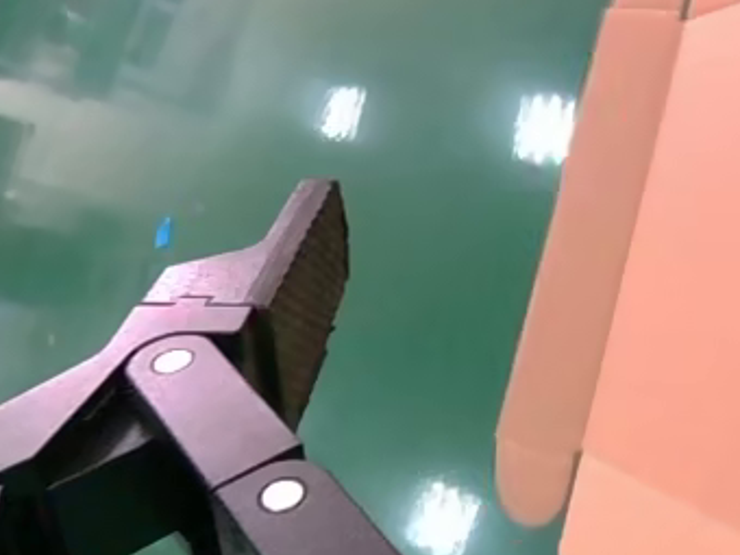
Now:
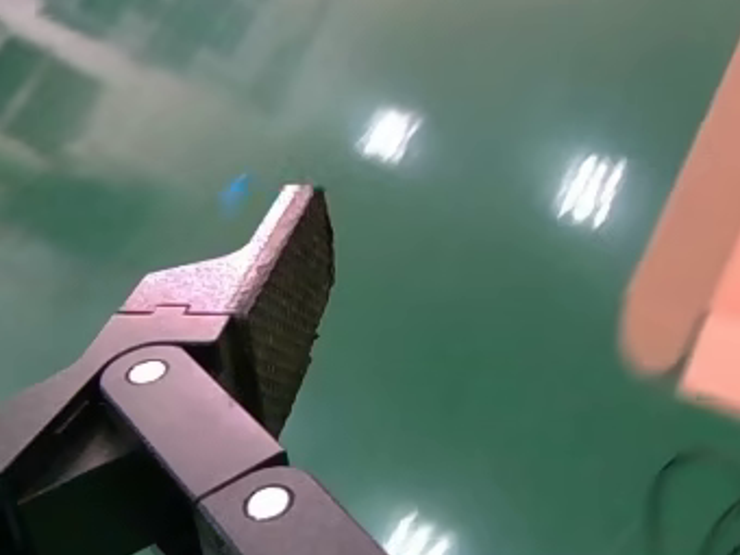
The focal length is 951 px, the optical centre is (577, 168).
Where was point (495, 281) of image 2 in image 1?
[369, 403]
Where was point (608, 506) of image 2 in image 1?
out of view
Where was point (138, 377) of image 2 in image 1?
on the gripper
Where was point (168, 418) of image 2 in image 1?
on the gripper
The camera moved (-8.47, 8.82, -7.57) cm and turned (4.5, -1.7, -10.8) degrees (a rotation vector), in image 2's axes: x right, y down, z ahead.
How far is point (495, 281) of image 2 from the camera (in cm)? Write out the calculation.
In image 1: (369, 403)
Lens distortion: small
With the camera's turn undone = (369, 403) rotated by (-4.5, 1.7, 10.8) degrees = (346, 440)
Parallax in y = 440 − 281 = 159 px
Pixels from centre = 440 − 168 = 272 px
Depth = (focal length × move down − pixels from centre × move ahead) / parallax = (951 × 8.82 − 272 × (-7.57)) / 159 = (8387.82 − (-2059.04)) / 159 = 10446.86 / 159 = 65.7 cm
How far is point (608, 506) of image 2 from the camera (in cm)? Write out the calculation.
In image 1: out of view, so can't triangulate
Estimated depth ≈ 52.1 cm
